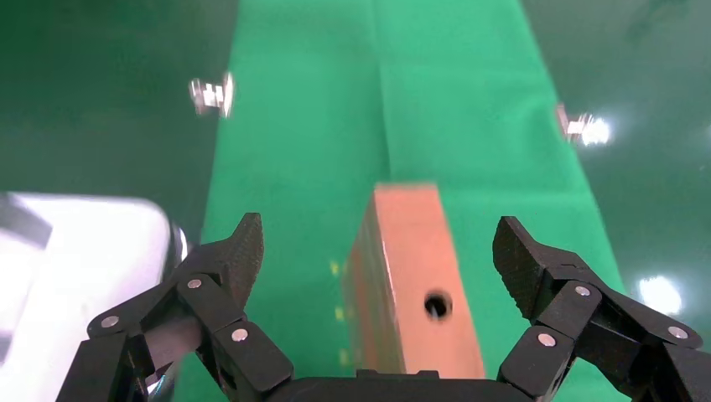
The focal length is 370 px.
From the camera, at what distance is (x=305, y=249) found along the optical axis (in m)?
0.509

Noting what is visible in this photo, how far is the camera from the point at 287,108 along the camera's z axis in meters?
0.597

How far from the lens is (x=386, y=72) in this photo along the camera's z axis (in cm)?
64.1

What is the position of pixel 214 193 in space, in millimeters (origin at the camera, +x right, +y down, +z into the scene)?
(-209, -17, 532)

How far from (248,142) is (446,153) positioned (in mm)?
311

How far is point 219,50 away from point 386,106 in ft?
1.023

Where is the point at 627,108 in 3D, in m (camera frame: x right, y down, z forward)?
(0.478, -0.171, 0.641)

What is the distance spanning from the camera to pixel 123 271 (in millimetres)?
482

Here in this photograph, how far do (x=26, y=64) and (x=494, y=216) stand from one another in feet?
2.655

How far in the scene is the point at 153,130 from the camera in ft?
1.871

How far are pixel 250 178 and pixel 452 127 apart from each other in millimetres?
333

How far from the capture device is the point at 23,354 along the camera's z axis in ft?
1.430

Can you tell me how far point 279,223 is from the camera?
20.49 inches

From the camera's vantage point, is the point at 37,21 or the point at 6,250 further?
the point at 37,21

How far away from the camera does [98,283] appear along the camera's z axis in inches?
18.67

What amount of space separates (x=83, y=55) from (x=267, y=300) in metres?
0.544

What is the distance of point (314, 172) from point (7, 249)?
1.394 feet

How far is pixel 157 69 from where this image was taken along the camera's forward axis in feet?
2.030

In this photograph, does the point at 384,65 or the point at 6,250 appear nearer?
the point at 6,250

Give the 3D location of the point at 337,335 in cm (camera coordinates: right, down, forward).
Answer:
(-2.6, 16.7, 46.8)
